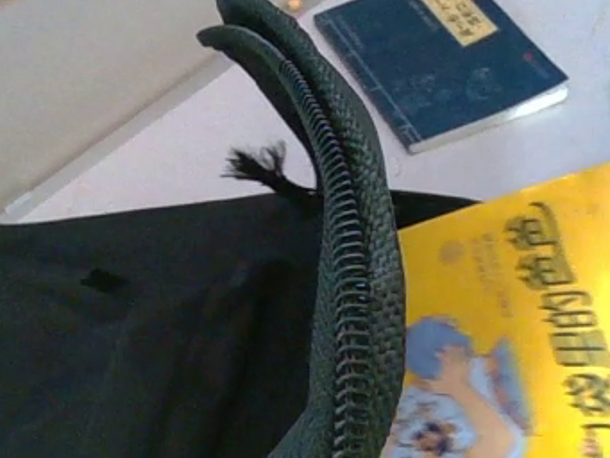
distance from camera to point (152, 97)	602 millimetres.
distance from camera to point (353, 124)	108 millimetres.
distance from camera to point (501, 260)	247 millimetres.
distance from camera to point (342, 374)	89 millimetres.
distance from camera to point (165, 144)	547 millimetres.
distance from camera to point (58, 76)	527 millimetres.
